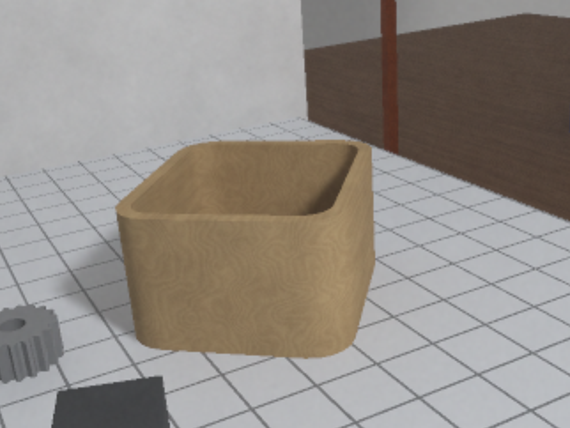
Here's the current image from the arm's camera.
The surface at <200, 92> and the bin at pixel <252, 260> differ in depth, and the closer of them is the bin at pixel <252, 260>.
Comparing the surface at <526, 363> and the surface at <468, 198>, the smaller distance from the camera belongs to the surface at <526, 363>.
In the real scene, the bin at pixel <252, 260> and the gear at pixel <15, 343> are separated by 12.6cm, point to point.
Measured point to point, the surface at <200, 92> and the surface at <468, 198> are 32.2cm apart.
